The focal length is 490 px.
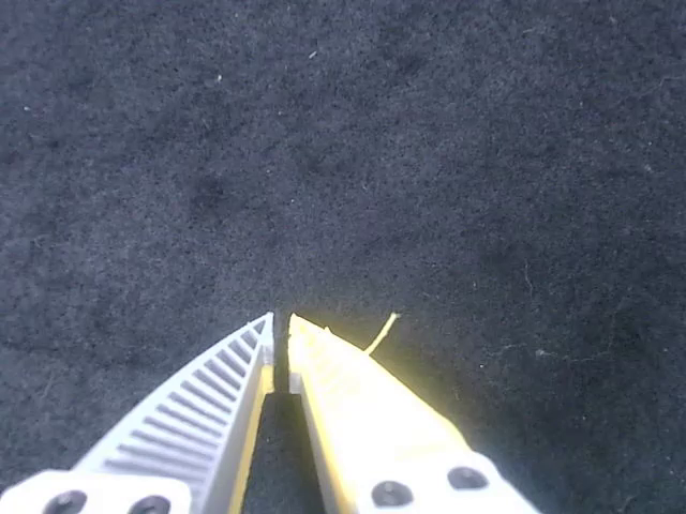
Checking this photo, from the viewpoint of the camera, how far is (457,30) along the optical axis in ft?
0.508

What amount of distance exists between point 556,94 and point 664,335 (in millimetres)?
80

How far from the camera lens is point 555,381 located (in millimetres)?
146

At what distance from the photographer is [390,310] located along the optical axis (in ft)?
0.485

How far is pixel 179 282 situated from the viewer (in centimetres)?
15.2

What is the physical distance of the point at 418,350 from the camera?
0.146 meters

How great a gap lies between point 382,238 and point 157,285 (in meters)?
0.072

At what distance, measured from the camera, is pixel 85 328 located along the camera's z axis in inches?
5.65

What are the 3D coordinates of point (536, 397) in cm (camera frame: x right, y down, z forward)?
(6.1, 4.4, 14.5)

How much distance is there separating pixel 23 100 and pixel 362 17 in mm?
112

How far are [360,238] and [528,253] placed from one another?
5.1cm

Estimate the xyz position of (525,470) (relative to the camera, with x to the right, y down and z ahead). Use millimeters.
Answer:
(57, 65, 144)

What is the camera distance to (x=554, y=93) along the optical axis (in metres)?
0.153

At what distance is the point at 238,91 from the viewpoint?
15.8cm

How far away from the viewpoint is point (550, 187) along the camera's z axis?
150 mm

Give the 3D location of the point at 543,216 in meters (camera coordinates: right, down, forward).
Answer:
(0.065, -0.010, 0.150)

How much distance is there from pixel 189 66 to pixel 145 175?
0.038 m

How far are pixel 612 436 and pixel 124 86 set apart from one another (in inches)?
7.27
